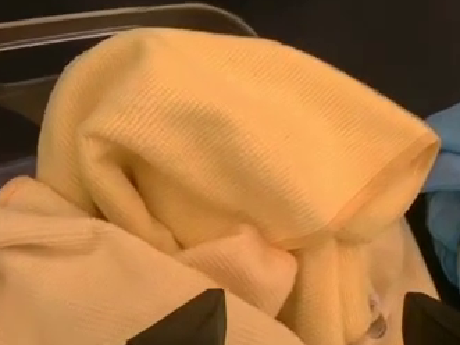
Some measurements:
Prompt: Is my hand over to the right of the yellow cloth at (248, 164)?
Response: yes

Prompt: Assess: does a 3 centimetres forward motion of the gripper take the fingertips past the yellow cloth at (248, 164)?
Response: no

Prompt: What's the vertical direction in the image for the gripper to approach the yellow cloth at (248, 164)?
Response: up

